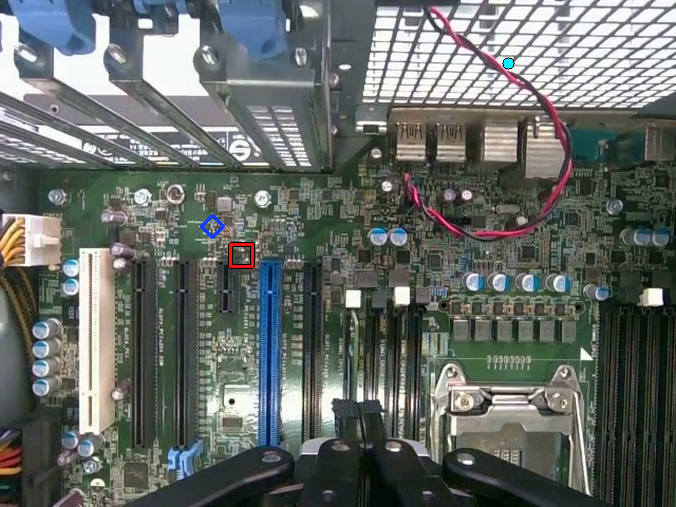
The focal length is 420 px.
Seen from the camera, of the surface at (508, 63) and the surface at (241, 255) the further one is the surface at (241, 255).
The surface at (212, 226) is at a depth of 0.202 m.
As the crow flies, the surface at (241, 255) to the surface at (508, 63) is 0.137 m.
